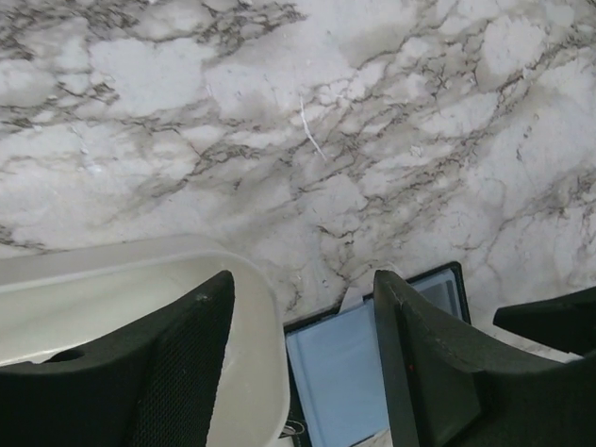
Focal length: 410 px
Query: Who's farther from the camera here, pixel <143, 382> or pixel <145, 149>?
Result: pixel <145, 149>
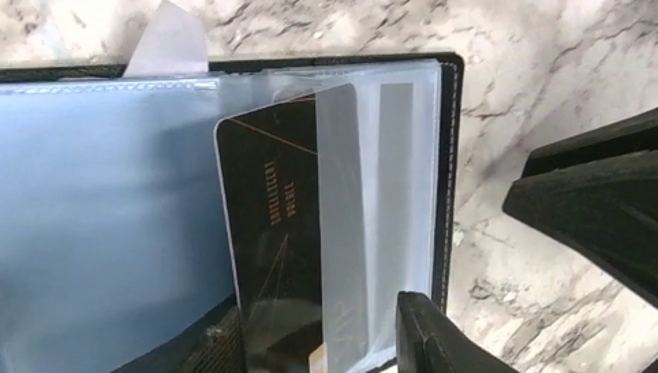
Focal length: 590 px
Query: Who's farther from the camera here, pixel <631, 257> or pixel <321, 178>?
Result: pixel <631, 257>
